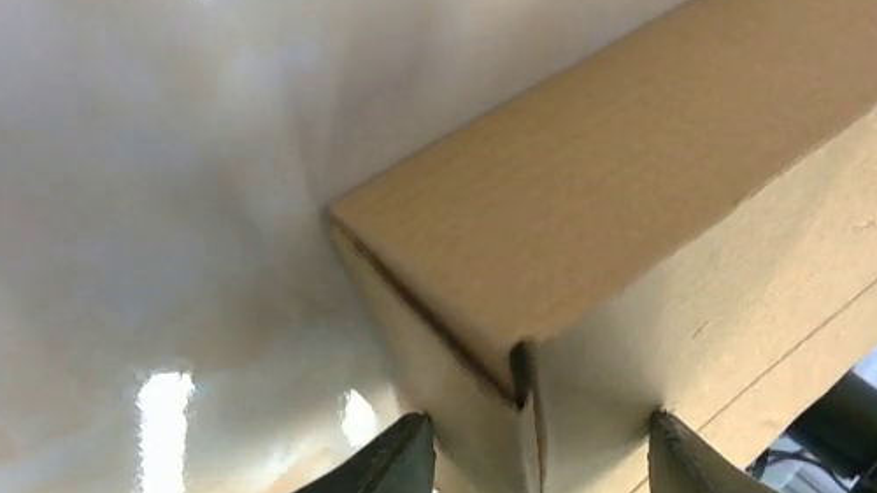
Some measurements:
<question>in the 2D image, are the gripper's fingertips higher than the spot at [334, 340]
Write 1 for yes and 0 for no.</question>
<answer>0</answer>
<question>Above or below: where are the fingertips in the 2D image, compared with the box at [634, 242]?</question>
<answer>below</answer>
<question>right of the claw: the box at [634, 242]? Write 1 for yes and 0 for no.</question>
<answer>1</answer>
